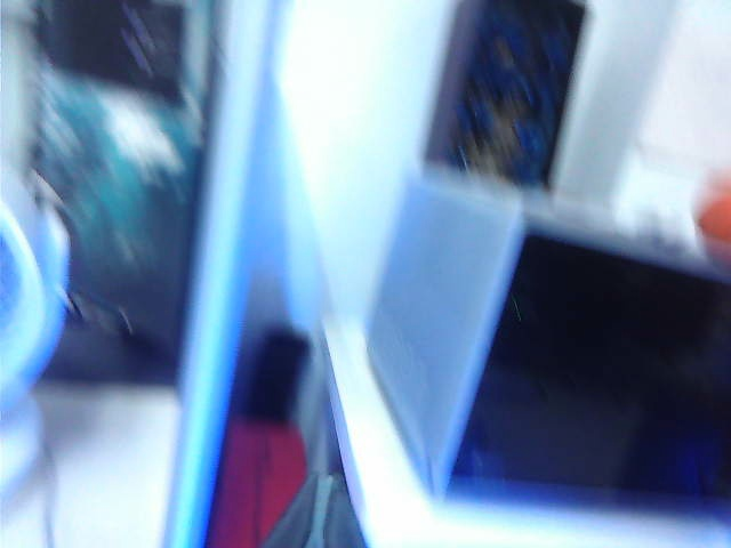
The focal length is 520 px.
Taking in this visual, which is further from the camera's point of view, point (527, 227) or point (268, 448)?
point (268, 448)

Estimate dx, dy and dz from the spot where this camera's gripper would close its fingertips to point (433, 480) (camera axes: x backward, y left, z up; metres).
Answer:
(-0.359, -0.060, -0.141)

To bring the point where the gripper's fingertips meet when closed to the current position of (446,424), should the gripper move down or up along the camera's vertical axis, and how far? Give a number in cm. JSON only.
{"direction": "down", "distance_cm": 9.2}

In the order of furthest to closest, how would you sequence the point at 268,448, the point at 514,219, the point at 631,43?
1. the point at 631,43
2. the point at 268,448
3. the point at 514,219

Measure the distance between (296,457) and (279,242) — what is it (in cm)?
40.1

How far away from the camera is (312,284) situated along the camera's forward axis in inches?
40.05

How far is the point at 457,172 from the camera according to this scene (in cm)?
88.2

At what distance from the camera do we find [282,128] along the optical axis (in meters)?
0.932

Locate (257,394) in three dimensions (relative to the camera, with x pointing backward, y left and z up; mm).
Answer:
(-980, 222, -226)

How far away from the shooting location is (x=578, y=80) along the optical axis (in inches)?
39.81

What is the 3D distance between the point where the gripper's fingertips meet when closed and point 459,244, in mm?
410

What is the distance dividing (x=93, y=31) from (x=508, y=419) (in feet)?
1.817

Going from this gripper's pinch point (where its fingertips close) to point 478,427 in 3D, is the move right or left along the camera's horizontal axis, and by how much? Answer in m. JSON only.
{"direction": "right", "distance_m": 0.098}

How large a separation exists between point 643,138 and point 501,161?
23.2 centimetres

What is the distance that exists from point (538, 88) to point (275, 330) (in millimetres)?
662

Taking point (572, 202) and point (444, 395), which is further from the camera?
point (572, 202)

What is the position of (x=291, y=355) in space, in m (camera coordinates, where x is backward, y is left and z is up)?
(-0.978, 0.158, -0.152)

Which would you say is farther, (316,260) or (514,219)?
(316,260)

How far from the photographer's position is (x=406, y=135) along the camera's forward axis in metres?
0.972

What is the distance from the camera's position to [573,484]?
50.0 cm

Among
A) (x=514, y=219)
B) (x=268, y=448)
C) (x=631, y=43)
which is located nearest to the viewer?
(x=514, y=219)

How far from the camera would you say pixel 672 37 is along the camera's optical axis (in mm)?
836

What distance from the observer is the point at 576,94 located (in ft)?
3.345

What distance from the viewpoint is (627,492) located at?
1.730ft

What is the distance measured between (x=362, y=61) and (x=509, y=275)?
2.144 feet

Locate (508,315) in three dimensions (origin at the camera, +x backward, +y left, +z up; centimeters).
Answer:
(-42.4, -10.9, -3.3)

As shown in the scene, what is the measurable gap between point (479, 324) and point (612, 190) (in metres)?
0.617
